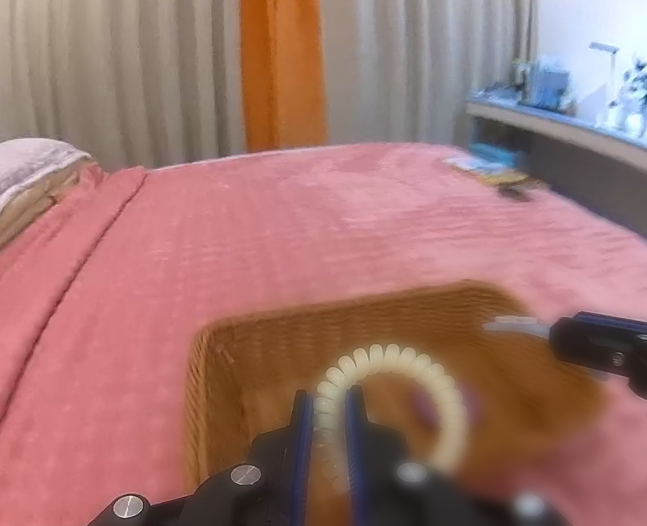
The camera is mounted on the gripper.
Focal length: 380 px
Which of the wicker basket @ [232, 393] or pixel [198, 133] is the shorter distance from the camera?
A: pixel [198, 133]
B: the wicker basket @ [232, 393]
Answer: B: the wicker basket @ [232, 393]
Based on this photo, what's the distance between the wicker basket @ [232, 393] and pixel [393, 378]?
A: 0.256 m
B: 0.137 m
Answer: B: 0.137 m
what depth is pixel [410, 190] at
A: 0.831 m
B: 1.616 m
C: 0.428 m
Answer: A: 0.831 m
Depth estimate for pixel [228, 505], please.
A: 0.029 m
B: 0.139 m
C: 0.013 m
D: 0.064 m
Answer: D: 0.064 m
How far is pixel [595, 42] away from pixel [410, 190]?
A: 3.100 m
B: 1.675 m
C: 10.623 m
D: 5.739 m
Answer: B: 1.675 m
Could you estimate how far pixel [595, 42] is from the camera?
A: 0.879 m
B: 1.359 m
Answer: B: 1.359 m
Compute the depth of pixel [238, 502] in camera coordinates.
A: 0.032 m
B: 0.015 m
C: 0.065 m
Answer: C: 0.065 m
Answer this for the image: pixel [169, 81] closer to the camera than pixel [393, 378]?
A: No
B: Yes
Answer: A: No
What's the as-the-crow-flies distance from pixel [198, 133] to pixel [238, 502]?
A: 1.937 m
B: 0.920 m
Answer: A: 1.937 m
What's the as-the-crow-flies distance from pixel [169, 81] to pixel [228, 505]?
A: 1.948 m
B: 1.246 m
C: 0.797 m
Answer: A: 1.948 m
